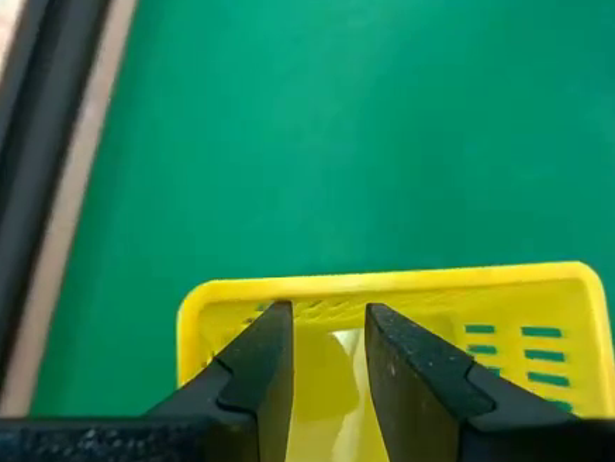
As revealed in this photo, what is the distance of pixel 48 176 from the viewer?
0.138 metres

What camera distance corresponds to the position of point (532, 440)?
0.151 ft

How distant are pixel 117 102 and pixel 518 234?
160 mm

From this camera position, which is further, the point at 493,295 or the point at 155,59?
the point at 155,59

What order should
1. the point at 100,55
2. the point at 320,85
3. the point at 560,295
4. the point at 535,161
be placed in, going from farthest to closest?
the point at 535,161 > the point at 320,85 > the point at 100,55 > the point at 560,295

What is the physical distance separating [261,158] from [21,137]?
7.5 cm

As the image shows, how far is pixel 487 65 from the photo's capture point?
196mm

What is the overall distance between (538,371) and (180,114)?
0.142 meters

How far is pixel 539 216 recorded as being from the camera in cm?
19.1

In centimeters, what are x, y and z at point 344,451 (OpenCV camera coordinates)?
(1.2, 7.4, 15.2)

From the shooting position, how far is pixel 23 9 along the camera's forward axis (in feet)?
0.443

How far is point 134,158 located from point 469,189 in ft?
0.417

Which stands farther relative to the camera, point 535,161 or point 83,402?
point 535,161

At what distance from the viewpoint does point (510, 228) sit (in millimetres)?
187

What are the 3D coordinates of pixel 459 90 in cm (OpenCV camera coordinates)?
(6.2, -5.7, 19.0)

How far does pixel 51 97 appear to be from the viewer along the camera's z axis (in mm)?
136

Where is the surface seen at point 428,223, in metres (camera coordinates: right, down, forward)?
(0.046, -0.003, 0.177)

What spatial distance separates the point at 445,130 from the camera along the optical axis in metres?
0.185

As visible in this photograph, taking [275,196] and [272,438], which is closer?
[272,438]

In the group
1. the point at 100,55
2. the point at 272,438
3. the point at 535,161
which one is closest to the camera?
the point at 272,438

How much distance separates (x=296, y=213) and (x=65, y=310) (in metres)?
0.082

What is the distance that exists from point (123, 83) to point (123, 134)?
1.8 cm

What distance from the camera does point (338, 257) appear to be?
166 millimetres
